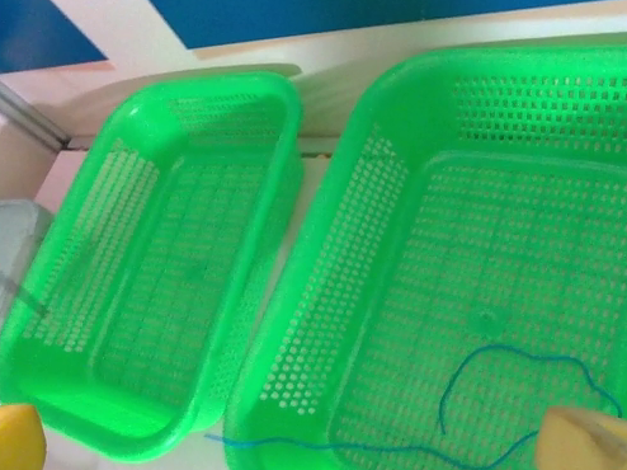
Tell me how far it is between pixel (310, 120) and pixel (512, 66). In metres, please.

Close to 0.234 metres.

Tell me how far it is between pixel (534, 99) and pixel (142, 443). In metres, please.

Close to 0.399 metres.

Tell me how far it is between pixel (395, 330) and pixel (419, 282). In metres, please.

Close to 0.047 metres.

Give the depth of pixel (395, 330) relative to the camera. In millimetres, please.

It's about 422 millimetres away.

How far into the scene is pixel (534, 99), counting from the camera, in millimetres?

I'd estimate 398 millimetres.

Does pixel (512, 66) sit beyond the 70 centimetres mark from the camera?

No.

